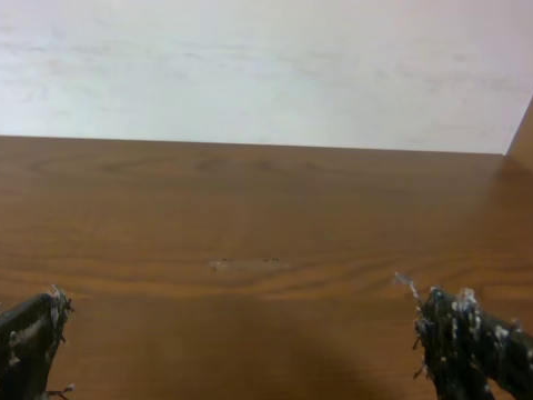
What forward advance puts the fingertips level with the pale scuff at column 241, row 265? Round it.
22 cm

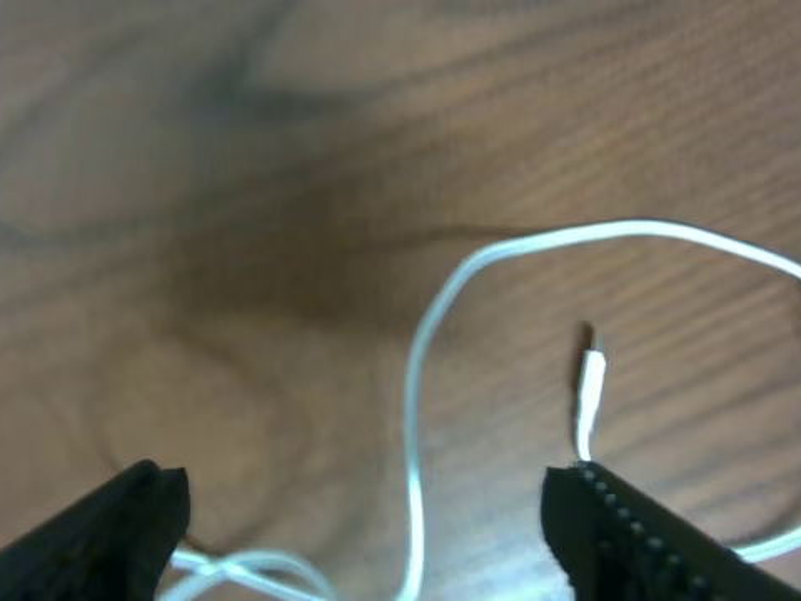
What forward advance puts the fingertips level with the small slim end plug at column 589, row 393? Round it.
9 cm

